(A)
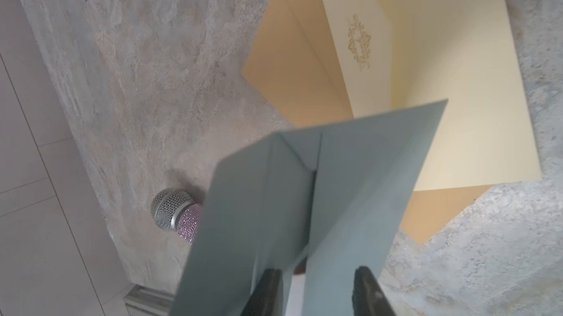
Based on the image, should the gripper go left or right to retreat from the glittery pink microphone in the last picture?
Right
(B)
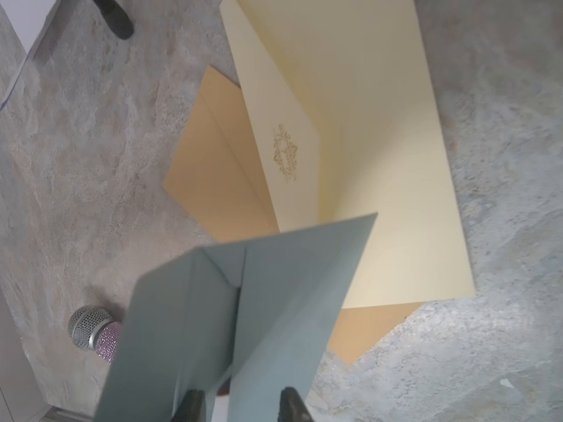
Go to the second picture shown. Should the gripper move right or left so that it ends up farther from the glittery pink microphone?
Right
